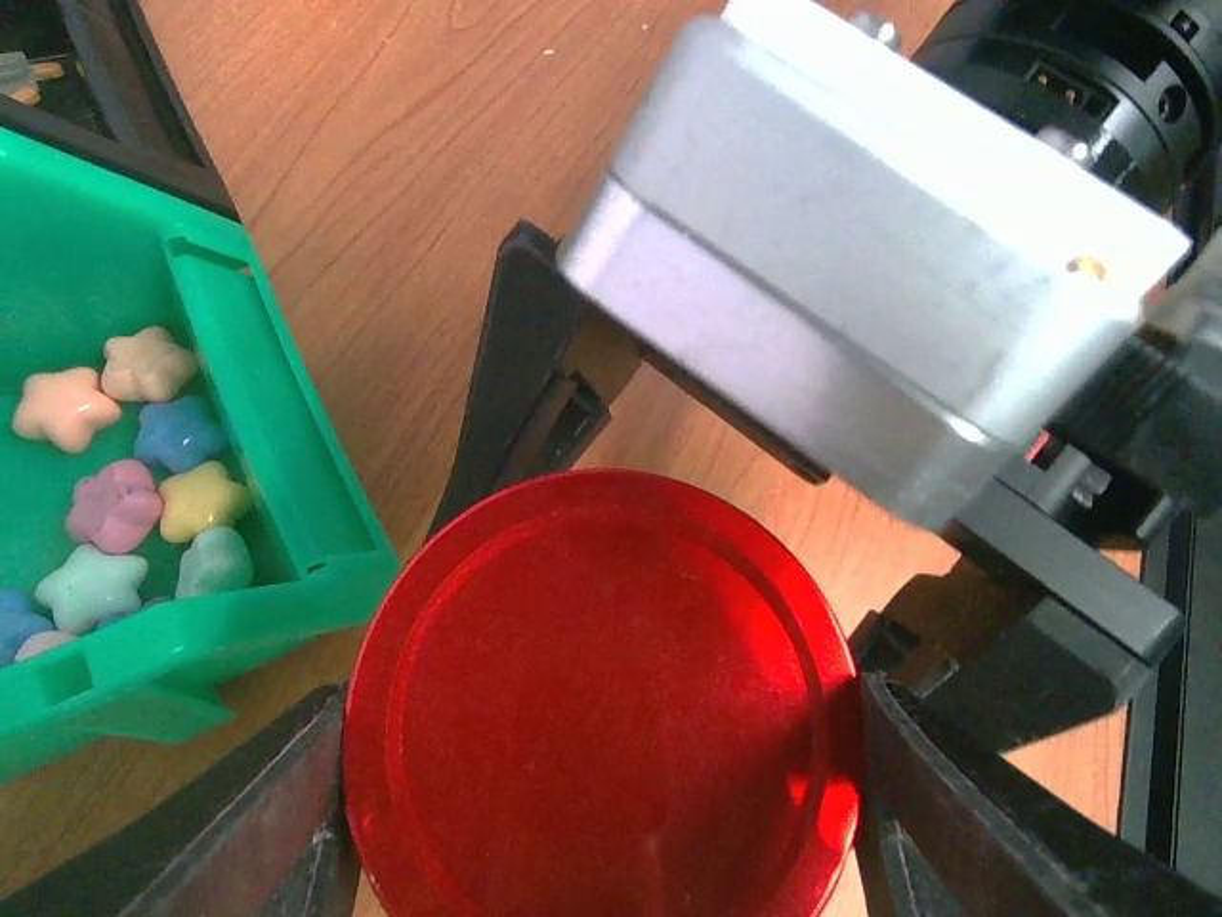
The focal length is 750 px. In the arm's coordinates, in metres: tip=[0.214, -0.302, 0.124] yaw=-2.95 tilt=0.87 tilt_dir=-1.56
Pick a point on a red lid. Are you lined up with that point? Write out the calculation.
Red lid: at (604, 715)
Spot straight below the gripper: (609, 731)
Gap right in the image ~ -0.002 m
Gap up in the image ~ 0.001 m
Image right, in the arm's axes = (cos(yaw), sin(yaw)) = (cos(-2.95), sin(-2.95)) = (-0.982, -0.190)
Image up, in the arm's axes = (-sin(yaw), cos(yaw)) = (0.190, -0.982)
Move = gap right * image right + gap up * image up = -0.002 * (-0.982, -0.190) + 0.001 * (0.190, -0.982) = (0.002, -0.001) m
Goal = tip + move = (0.214, -0.302) + (0.002, -0.001) = (0.216, -0.303) m
Distance to move = sqrt(0.002**2 + (-0.001)**2) = 0.002 m
Lined up (within 0.02 m)? 0.002 < 0.02, so yes
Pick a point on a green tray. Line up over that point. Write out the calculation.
Green tray: at (107, 256)
Spot straight below the gripper: (609, 731)
Gap right in the image ~ -0.109 m
Gap up in the image ~ 0.110 m
Image right, in the arm's axes = (cos(yaw), sin(yaw)) = (cos(-2.95), sin(-2.95)) = (-0.982, -0.190)
Image up, in the arm's axes = (-sin(yaw), cos(yaw)) = (0.190, -0.982)
Move = gap right * image right + gap up * image up = -0.109 * (-0.982, -0.190) + 0.110 * (0.190, -0.982) = (0.128, -0.087) m
Goal = tip + move = (0.214, -0.302) + (0.128, -0.087) = (0.342, -0.389) m
Distance to move = sqrt(0.128**2 + (-0.087)**2) = 0.155 m
Already lined up (within 0.02 m)? 0.155 >= 0.02, so no
